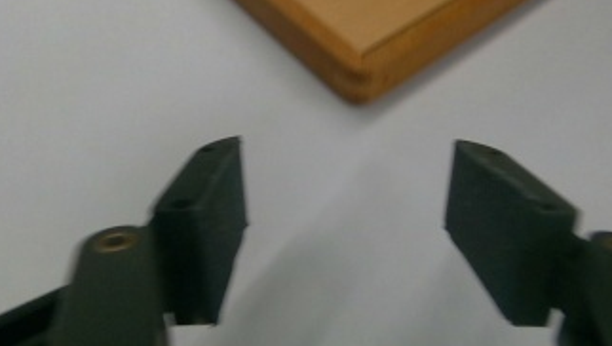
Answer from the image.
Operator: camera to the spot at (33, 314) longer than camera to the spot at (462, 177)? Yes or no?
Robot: no
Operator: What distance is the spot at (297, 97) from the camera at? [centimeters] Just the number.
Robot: 17.4
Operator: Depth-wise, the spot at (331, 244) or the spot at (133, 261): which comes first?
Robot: spot at (133, 261)
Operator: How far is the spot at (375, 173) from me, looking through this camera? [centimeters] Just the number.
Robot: 15.3
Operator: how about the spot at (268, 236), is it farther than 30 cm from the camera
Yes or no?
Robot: no
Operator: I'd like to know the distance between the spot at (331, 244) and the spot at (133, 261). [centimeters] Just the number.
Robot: 8.0
